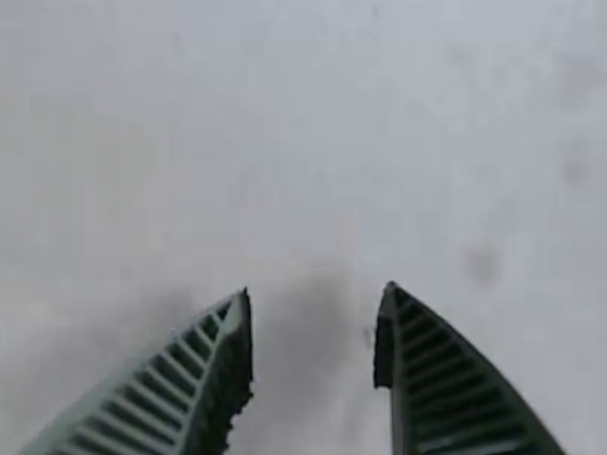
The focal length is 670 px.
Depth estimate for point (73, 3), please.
0.160 meters
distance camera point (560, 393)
0.177 meters
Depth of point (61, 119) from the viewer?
0.163 meters
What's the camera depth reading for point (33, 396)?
0.170 meters
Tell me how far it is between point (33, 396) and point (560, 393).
0.134 meters
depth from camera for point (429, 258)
0.172 meters
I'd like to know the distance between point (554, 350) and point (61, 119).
0.137 meters
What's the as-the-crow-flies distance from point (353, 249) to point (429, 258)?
0.019 meters
